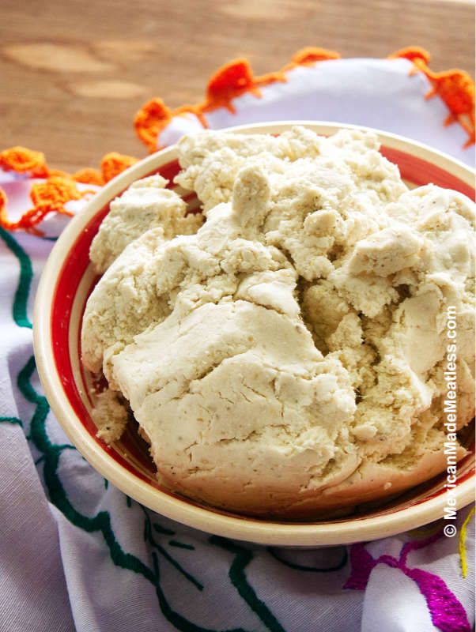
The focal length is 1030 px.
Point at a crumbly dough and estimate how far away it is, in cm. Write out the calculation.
Location: (288, 322)
Edges: (228, 133), (341, 505)
Apparent span = sqrt((341 - 228)**2 + (505 - 133)**2) = 389 px
Physical span ~ 16.1 cm
Distance from the camera = focal length * physical span / apparent span = 1030 * 16.1 / 389 = 42.6 cm
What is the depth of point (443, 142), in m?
0.579
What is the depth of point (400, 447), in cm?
41.9
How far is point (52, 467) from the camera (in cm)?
48.9
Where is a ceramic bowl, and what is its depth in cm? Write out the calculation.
Location: (132, 450)
Edges: (43, 276), (458, 507)
Apparent span = sqrt((458 - 43)**2 + (507 - 276)**2) = 475 px
Physical span ~ 20.8 cm
Distance from the camera = focal length * physical span / apparent span = 1030 * 20.8 / 475 = 45.1 cm
